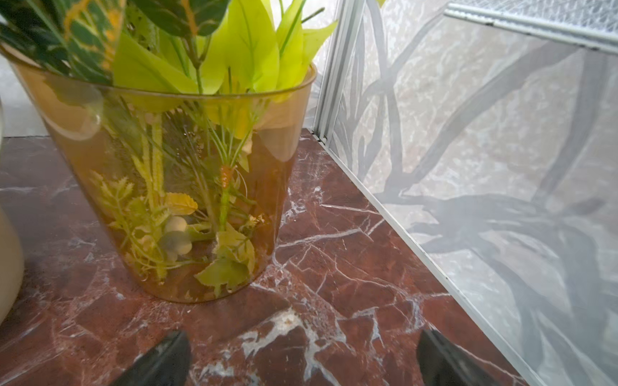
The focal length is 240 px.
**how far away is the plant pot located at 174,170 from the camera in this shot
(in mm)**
around 122 millimetres

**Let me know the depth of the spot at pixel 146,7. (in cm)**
around 10.1 centimetres

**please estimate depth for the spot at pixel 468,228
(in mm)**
around 309 millimetres

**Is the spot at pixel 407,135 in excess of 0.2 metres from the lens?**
yes

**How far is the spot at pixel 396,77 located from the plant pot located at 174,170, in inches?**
around 14.2 inches

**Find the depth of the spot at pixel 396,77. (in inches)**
around 15.0 inches

